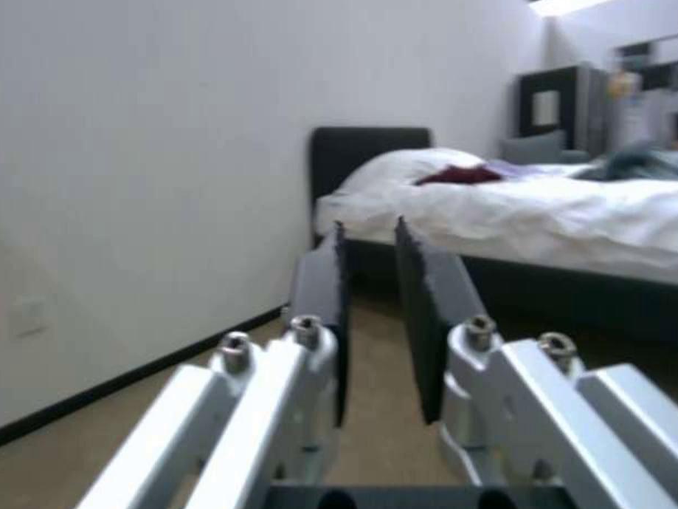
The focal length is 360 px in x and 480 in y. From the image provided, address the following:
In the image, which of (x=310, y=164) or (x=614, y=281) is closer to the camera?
(x=614, y=281)

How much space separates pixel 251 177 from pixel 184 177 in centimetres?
38.1

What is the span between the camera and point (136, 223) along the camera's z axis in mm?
1601

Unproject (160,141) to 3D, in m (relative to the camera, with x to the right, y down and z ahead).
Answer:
(-0.819, -0.390, 1.649)

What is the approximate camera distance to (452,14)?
3549 mm

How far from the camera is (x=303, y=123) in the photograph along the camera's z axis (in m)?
2.249

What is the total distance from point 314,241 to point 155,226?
94.1 cm

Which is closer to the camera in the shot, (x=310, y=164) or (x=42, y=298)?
(x=42, y=298)

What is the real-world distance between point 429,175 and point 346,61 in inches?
34.87

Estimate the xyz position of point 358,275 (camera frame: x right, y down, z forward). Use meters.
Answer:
(0.120, 0.092, 2.144)

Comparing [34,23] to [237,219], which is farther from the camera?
[237,219]

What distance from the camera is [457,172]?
6.391ft

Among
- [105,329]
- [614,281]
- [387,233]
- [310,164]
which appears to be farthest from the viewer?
[310,164]

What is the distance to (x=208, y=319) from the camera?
1849 mm

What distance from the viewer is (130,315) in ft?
5.235

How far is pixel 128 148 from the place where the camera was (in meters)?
1.555

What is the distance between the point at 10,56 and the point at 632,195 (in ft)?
7.205

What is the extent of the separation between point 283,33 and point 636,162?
1810 mm

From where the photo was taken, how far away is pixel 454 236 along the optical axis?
1.617 meters

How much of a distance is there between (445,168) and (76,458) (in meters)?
1.952

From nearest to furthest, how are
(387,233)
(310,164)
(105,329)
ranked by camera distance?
1. (105,329)
2. (387,233)
3. (310,164)

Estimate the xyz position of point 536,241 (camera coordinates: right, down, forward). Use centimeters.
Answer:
(77.5, -3.8, 139.6)

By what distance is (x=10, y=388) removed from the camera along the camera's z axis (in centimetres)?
132.1
